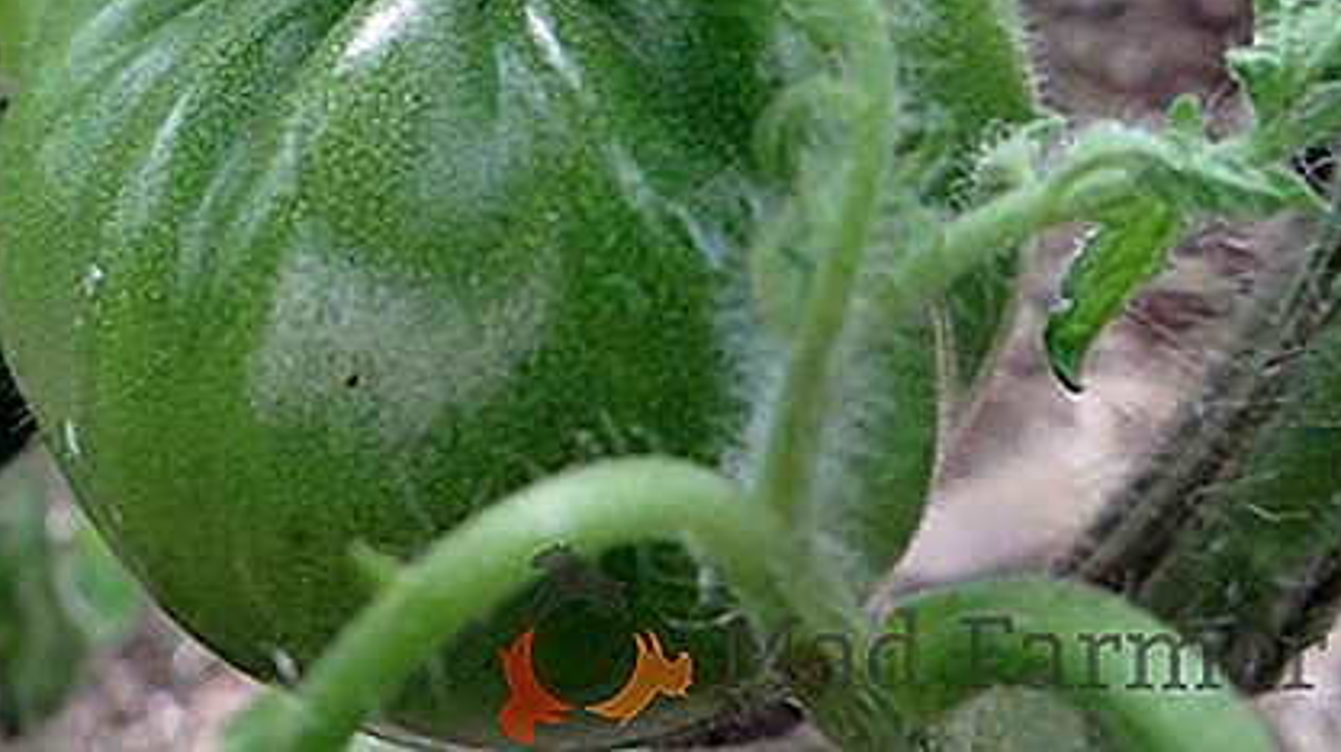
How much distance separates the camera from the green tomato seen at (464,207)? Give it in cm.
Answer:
29.3
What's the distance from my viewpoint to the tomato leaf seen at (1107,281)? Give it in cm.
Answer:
29.1
